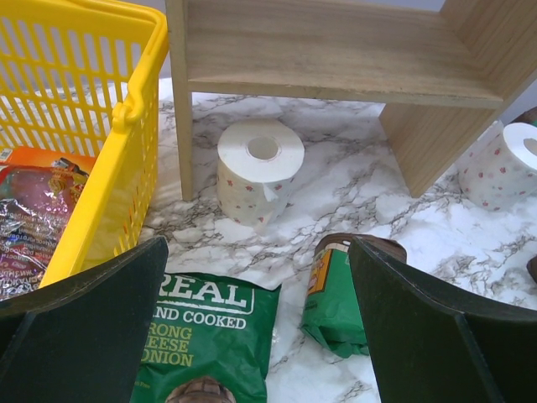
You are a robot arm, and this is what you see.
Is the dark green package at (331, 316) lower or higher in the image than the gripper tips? The dark green package at (331, 316) is lower in the image.
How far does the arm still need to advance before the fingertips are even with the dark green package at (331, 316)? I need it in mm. Close to 47 millimetres.
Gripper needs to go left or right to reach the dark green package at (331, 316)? For the dark green package at (331, 316), it's right.
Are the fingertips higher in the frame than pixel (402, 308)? Yes.
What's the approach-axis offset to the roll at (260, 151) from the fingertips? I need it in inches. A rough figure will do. Approx. 10 inches.
